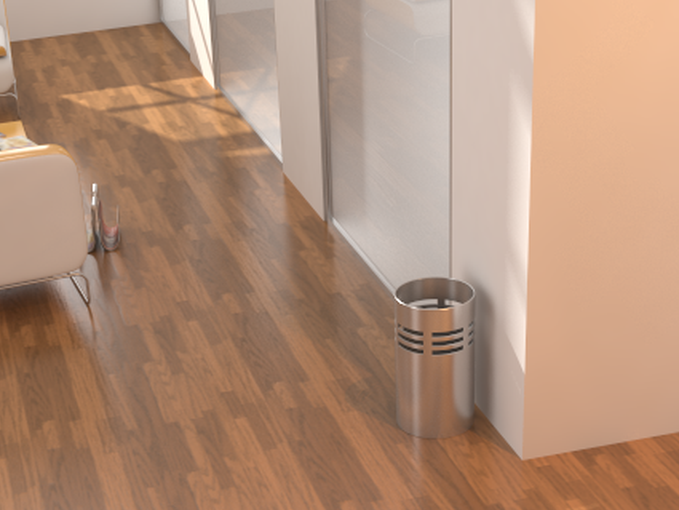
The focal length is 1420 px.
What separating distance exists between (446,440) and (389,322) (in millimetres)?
891

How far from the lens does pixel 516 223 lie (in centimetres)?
415

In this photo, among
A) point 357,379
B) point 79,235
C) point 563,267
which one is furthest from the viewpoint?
point 79,235

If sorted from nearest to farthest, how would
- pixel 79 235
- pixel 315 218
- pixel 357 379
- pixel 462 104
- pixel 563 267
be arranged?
pixel 563 267 < pixel 462 104 < pixel 357 379 < pixel 79 235 < pixel 315 218

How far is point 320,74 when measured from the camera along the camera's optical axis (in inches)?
237

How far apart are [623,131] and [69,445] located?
1.97 metres

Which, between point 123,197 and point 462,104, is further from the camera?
point 123,197

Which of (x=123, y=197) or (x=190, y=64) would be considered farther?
(x=190, y=64)

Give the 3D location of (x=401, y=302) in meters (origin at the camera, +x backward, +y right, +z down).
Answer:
(-4.38, 0.19, 0.15)

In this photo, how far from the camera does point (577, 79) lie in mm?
3945

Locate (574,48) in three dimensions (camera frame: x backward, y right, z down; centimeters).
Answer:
(-391, 62, -54)

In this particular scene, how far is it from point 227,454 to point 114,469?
0.36m

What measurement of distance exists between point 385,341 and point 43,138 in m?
3.14

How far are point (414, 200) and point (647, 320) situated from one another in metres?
1.08

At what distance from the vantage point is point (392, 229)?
538cm

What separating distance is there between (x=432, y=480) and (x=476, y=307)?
0.61m

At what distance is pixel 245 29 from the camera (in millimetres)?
7333

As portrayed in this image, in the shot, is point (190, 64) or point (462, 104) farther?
point (190, 64)

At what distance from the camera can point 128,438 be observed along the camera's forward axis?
4555 millimetres

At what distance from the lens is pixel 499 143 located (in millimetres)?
4197

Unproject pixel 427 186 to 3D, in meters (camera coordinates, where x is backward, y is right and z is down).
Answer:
(-4.92, 0.29, -0.23)

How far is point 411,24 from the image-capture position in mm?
4853

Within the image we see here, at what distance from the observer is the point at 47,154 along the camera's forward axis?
5230 mm
